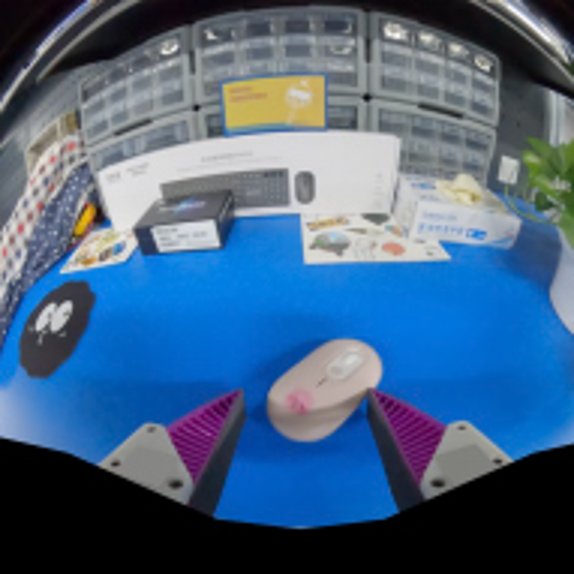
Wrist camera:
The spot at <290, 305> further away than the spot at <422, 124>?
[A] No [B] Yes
A

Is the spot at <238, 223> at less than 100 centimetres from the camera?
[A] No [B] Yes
B

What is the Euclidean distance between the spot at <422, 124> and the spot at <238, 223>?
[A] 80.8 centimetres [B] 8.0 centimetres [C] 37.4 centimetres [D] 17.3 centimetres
C

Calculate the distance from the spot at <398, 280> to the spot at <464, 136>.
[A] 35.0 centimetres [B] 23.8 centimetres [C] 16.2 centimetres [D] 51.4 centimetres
A

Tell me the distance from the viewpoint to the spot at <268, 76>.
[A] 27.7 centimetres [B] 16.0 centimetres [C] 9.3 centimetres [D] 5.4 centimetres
A

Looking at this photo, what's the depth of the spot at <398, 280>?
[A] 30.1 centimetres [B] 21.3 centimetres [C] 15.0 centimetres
A

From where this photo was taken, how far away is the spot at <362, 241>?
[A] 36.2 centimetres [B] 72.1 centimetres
A

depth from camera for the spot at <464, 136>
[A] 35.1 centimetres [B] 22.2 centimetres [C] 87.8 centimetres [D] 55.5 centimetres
A

